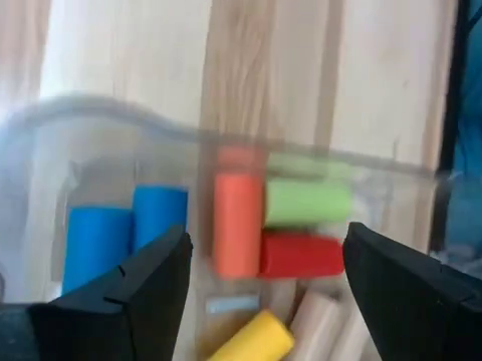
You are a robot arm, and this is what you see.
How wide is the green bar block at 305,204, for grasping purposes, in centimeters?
2.7cm
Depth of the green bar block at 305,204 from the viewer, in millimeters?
202mm
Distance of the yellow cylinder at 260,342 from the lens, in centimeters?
20.4cm
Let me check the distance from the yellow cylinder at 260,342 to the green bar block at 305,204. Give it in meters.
0.092m
